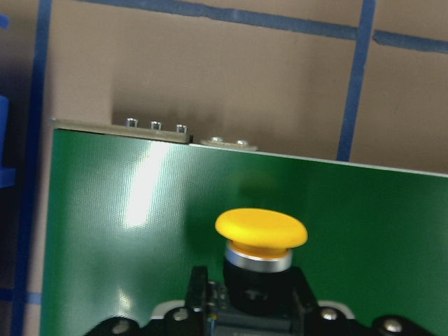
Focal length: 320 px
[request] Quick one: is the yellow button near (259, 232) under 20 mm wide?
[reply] no
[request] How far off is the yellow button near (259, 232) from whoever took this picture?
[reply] The camera is 0.14 m from the yellow button near (259, 232).
